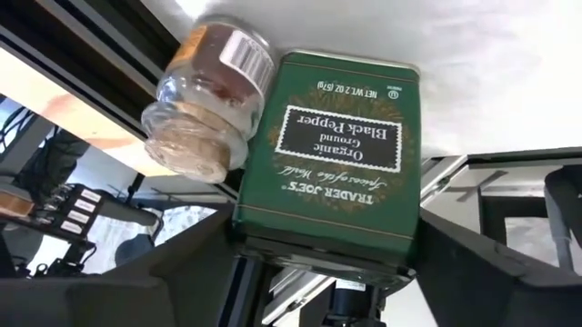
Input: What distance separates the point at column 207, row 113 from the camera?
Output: roughly 10.0 cm
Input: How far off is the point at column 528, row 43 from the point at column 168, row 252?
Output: roughly 13.3 cm
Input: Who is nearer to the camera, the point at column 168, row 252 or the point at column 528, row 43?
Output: the point at column 168, row 252
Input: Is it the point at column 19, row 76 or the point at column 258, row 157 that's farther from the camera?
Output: the point at column 19, row 76
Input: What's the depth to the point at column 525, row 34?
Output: roughly 10.0 cm
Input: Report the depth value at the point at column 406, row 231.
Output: roughly 8.4 cm
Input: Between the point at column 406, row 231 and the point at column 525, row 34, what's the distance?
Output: roughly 8.1 cm
